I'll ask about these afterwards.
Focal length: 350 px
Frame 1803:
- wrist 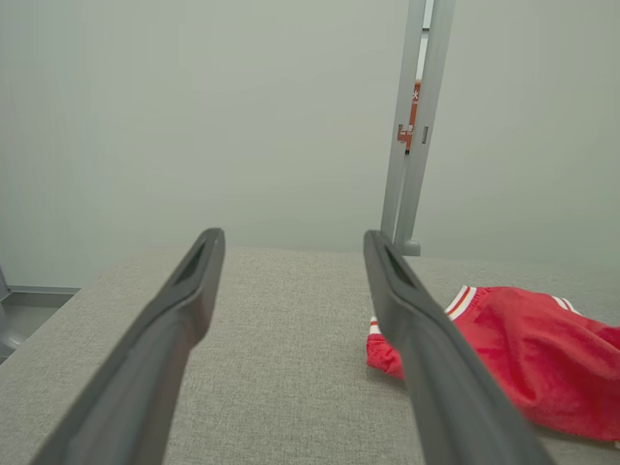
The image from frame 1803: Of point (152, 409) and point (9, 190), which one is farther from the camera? point (9, 190)
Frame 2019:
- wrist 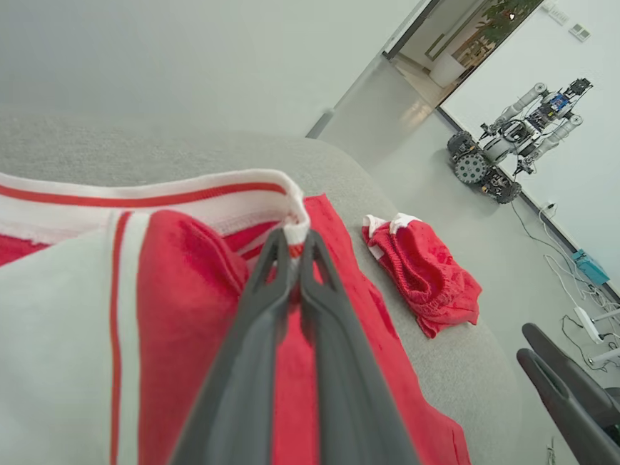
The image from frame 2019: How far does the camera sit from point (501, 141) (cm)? about 284.3 cm
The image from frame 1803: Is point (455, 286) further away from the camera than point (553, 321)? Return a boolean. true
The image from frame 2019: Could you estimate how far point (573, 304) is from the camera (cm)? about 278.2 cm
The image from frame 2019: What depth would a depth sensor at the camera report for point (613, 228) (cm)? about 327.7 cm
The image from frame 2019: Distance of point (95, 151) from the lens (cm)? about 26.4 cm
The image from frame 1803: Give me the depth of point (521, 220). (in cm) about 82.0 cm
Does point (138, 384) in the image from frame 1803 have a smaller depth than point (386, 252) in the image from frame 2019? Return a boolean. true
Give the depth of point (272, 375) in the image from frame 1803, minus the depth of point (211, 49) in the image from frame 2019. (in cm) -37.4 cm
